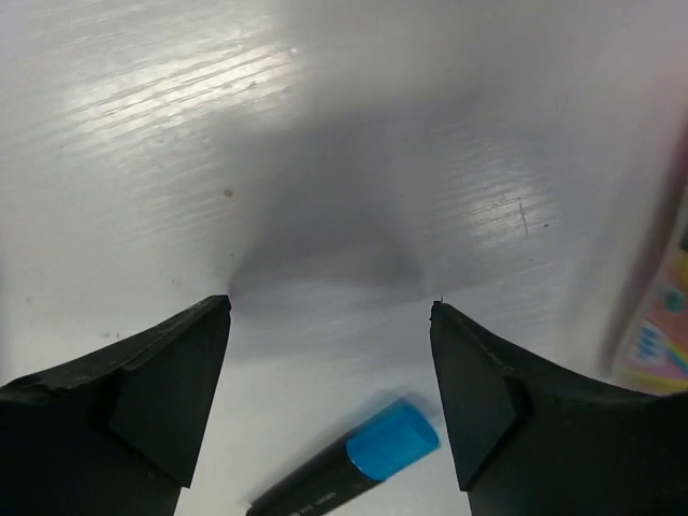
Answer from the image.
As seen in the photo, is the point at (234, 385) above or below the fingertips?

Below

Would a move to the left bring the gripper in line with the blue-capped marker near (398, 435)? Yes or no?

No

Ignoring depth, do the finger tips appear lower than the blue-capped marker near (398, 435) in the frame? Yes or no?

No

